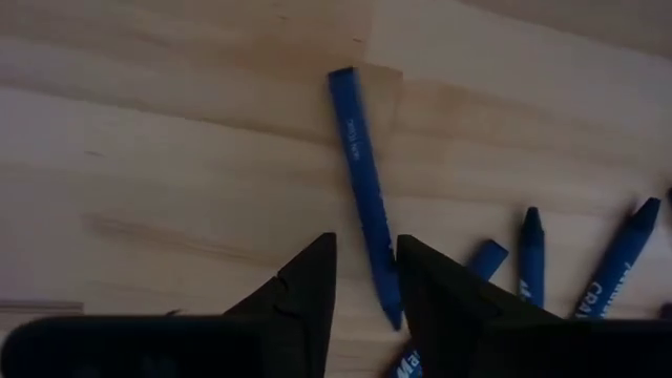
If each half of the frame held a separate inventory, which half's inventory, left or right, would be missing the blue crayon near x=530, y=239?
left
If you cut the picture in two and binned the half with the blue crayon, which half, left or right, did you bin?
right
